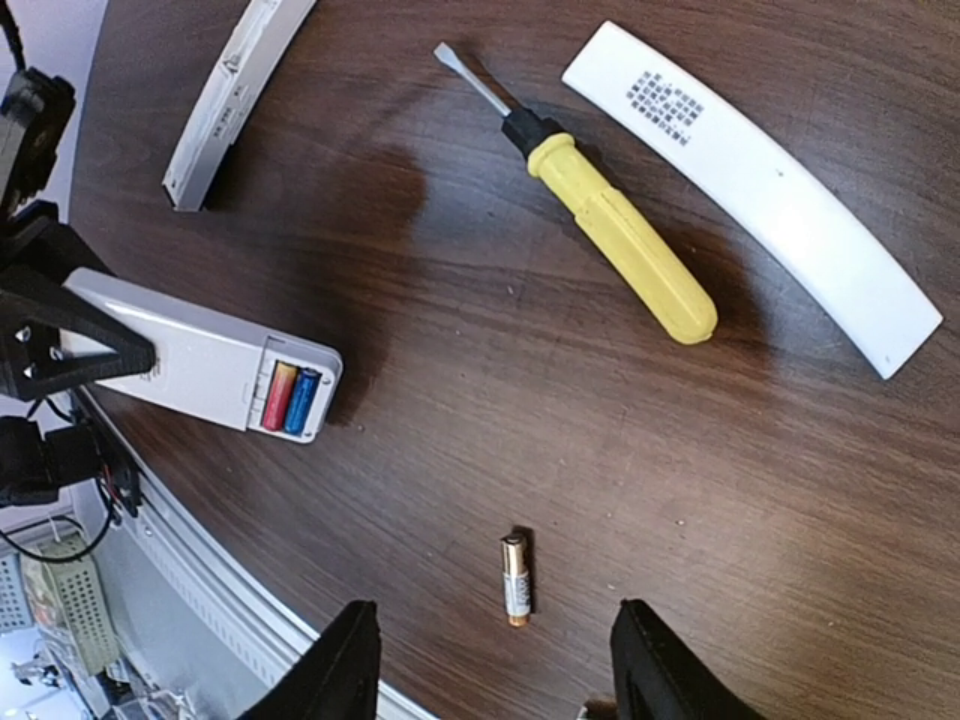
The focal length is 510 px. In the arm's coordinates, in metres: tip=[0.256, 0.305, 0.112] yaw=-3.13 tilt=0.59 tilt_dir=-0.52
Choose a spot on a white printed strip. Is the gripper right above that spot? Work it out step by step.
White printed strip: pixel (657, 101)
Going straight down, the gripper lands at: (630, 472)
Error right in the image ≈ 0.014 m
Error up in the image ≈ 0.130 m
Image right, in the arm's axes = (cos(yaw), sin(yaw)) = (cos(-3.13), sin(-3.13)) = (-1.000, -0.012)
Image up, in the arm's axes = (-sin(yaw), cos(yaw)) = (0.012, -1.000)
Move = error right · image right + error up · image up = 0.014 · (-1.000, -0.012) + 0.130 · (0.012, -1.000) = (-0.012, -0.130) m
New position = tip + move = (0.256, 0.305) + (-0.012, -0.130) = (0.244, 0.175) m
Length of the move = √((-0.012)² + (-0.130)²) = 0.131 m
Lined up (within 0.02 m)? 0.131 ≥ 0.02, so no
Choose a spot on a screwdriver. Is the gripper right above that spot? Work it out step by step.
Screwdriver: pixel (627, 240)
Going straight down, the gripper lands at: (630, 472)
Error right in the image ≈ 0.003 m
Error up in the image ≈ 0.081 m
Image right, in the arm's axes = (cos(yaw), sin(yaw)) = (cos(-3.13), sin(-3.13)) = (-1.000, -0.012)
Image up, in the arm's axes = (-sin(yaw), cos(yaw)) = (0.012, -1.000)
Move = error right · image right + error up · image up = 0.003 · (-1.000, -0.012) + 0.081 · (0.012, -1.000) = (-0.002, -0.081) m
New position = tip + move = (0.256, 0.305) + (-0.002, -0.081) = (0.254, 0.224) m
Length of the move = √((-0.002)² + (-0.081)²) = 0.081 m
Lined up (within 0.02 m)? 0.081 ≥ 0.02, so no
